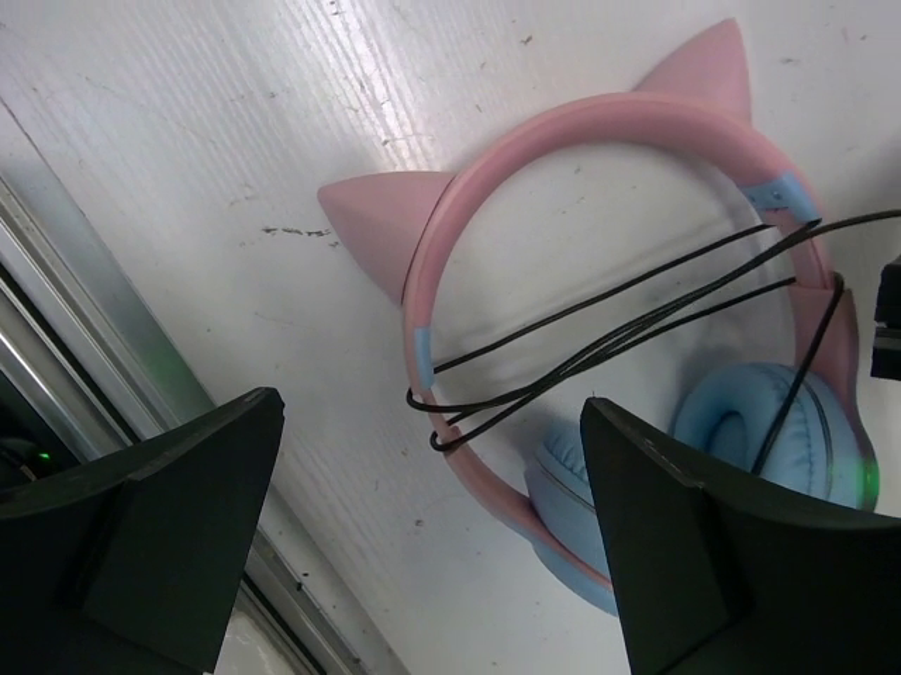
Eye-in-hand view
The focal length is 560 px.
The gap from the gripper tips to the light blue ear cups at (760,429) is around 135 mm.
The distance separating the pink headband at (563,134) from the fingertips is 113 mm.
